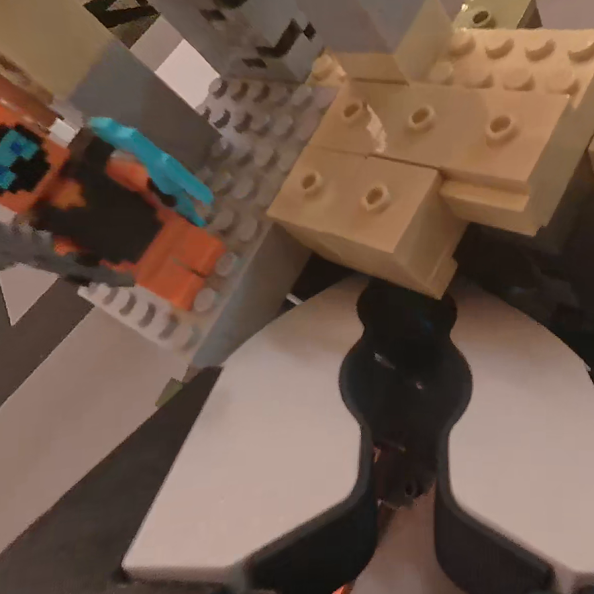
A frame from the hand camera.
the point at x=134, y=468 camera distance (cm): 8.0
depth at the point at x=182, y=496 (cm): 7.5
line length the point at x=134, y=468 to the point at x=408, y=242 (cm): 5.3
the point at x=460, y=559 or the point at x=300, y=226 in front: point at x=460, y=559
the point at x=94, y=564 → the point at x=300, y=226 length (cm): 6.0
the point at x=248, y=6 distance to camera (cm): 11.3
